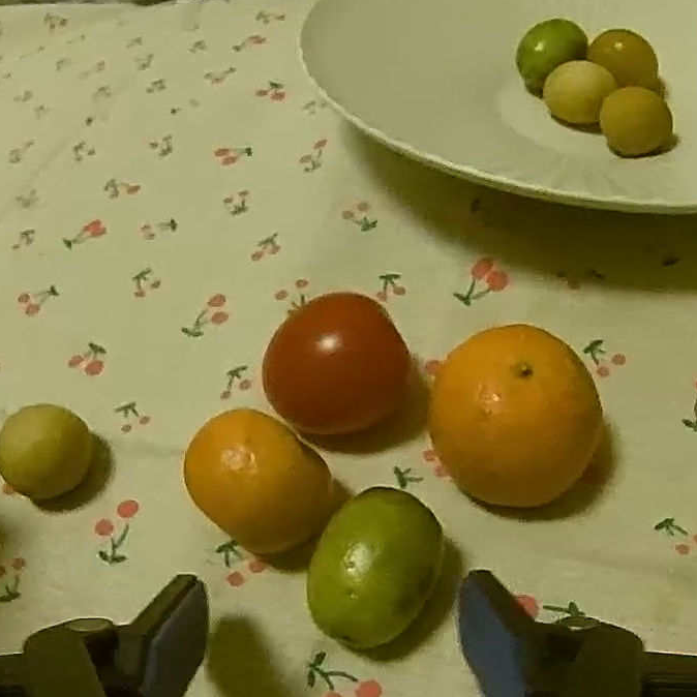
Q: If you pull the large orange @ (517, 424) toward the centre of the photo, on which side of it are you, right or left?
A: left
Q: If a vertical line swept across the image from right to left, which would it hit last: the red tomato @ (338, 364) or the large orange @ (517, 424)?
A: the red tomato
